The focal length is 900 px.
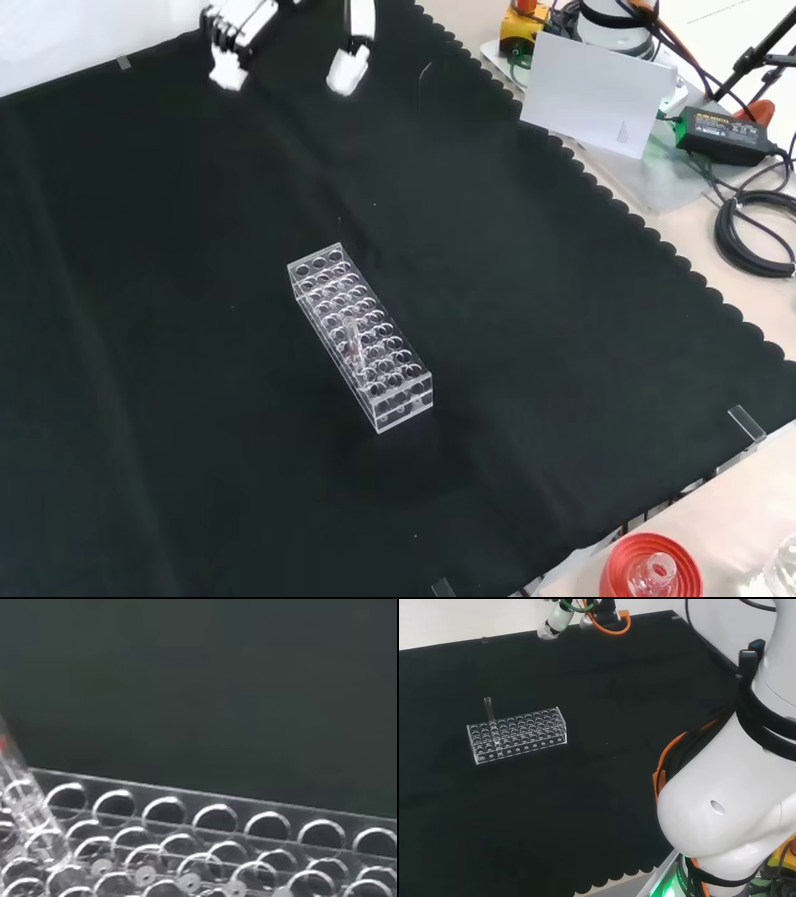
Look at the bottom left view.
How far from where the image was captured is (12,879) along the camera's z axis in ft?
1.558

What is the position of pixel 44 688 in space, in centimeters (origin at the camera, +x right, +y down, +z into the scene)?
(-9.2, -3.6, 55.3)

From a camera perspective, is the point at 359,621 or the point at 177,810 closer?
the point at 177,810

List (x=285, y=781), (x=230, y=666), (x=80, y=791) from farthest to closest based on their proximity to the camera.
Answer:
(x=230, y=666)
(x=285, y=781)
(x=80, y=791)

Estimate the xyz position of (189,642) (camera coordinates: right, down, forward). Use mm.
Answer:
(-6, -65, 557)

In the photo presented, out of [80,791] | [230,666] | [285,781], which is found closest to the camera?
[80,791]

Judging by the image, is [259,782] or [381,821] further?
[259,782]

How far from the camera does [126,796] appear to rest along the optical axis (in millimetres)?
473

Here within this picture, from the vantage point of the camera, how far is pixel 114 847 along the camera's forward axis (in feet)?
1.555

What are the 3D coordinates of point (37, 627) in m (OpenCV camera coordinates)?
(-0.102, -0.077, 0.584)

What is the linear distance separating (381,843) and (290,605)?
18.3 cm

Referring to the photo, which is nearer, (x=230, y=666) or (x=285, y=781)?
(x=285, y=781)

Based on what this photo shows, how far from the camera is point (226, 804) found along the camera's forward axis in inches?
18.69

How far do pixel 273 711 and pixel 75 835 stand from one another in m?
0.130

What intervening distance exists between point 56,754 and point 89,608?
0.116 meters

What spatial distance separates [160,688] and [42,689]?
0.239 ft

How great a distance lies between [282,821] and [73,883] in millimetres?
111

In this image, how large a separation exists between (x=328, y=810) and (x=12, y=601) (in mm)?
267

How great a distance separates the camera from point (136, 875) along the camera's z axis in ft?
1.522

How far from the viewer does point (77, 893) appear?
0.464 m

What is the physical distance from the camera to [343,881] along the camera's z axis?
0.441 metres

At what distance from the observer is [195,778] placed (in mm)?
496

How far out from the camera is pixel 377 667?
52.1 cm
